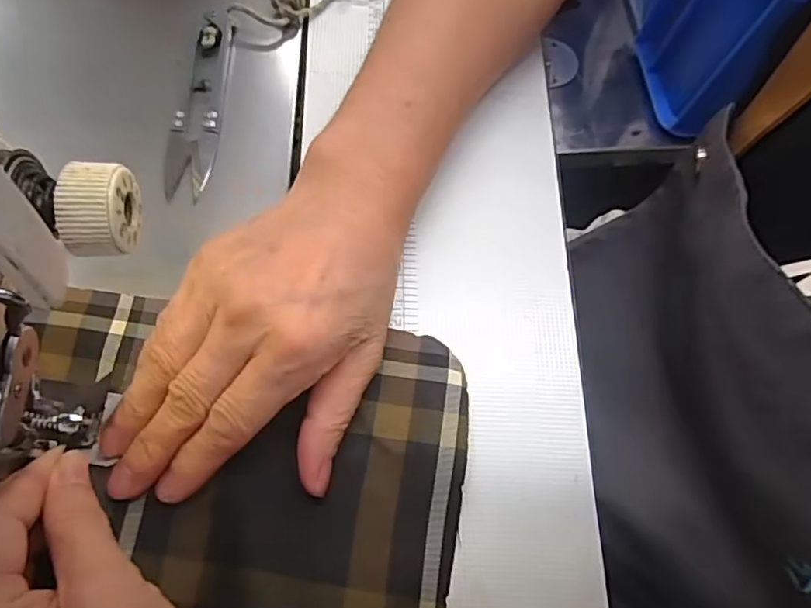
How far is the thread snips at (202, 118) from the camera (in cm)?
28.0
